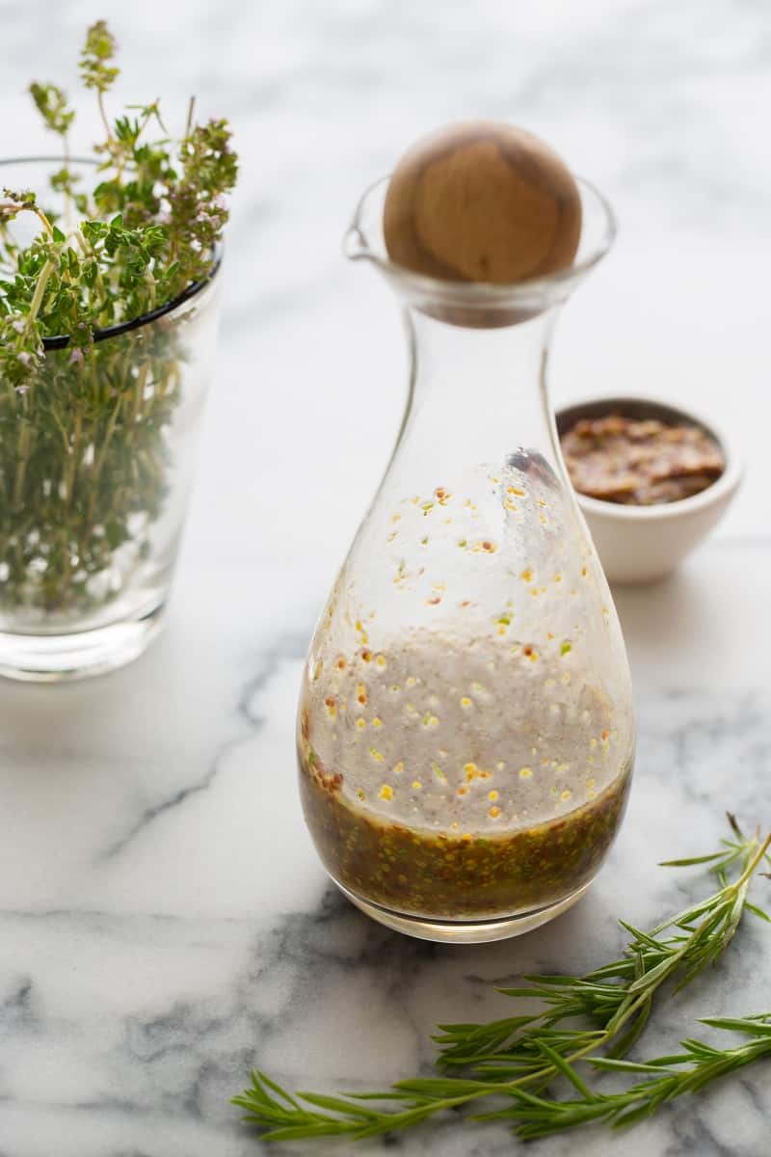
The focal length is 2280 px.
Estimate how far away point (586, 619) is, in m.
0.574
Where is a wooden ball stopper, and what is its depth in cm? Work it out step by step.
Pixel: (482, 207)
Edge pixels: (385, 202), (579, 209)
Span in the image = sqrt((579 - 385)^2 + (209 - 202)^2) = 194 px
True span: about 4.3 cm
Distance = focal length * true span / span in the image = 2280 * 4.3 / 194 = 50.5 cm
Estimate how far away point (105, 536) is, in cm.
67.3
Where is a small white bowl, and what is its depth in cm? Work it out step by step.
Pixel: (658, 522)
Edge pixels: (642, 397), (658, 578)
Span in the image = sqrt((658 - 642)^2 + (578 - 397)^2) = 182 px
True span: about 5.7 cm
Distance = focal length * true span / span in the image = 2280 * 5.7 / 182 = 71.4 cm
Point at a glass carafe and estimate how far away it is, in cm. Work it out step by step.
Pixel: (470, 632)
Edge pixels: (459, 939), (580, 187)
Span in the image = sqrt((580 - 459)^2 + (939 - 187)^2) = 762 px
True span: about 19.0 cm
Distance = focal length * true span / span in the image = 2280 * 19.0 / 762 = 56.9 cm
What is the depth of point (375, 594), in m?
0.576
